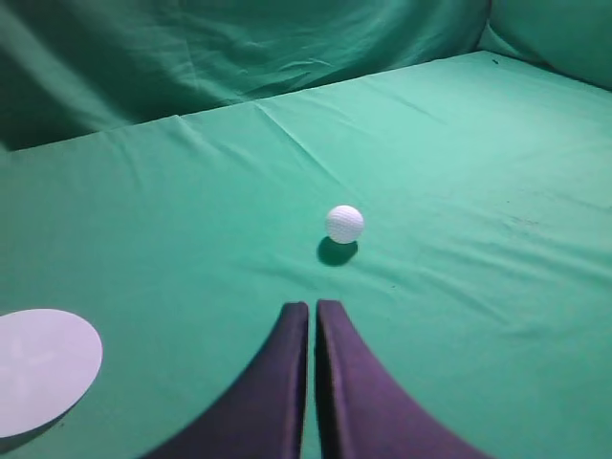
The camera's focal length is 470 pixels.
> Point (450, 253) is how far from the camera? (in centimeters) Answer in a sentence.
The distance between the lens and point (450, 253) is 48.4 cm.
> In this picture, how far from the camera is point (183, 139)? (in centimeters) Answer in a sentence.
The depth of point (183, 139) is 69.7 cm.
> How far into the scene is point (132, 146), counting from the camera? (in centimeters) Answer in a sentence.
In this image, the depth of point (132, 146) is roughly 68.0 cm.
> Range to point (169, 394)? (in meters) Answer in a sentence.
Relative to the camera, point (169, 394) sits at a depth of 0.361 m.
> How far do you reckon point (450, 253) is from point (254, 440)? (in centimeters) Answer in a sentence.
The vector from point (450, 253) to point (254, 440) has a length of 44.9 cm.
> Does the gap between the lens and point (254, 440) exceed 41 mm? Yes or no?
Yes.
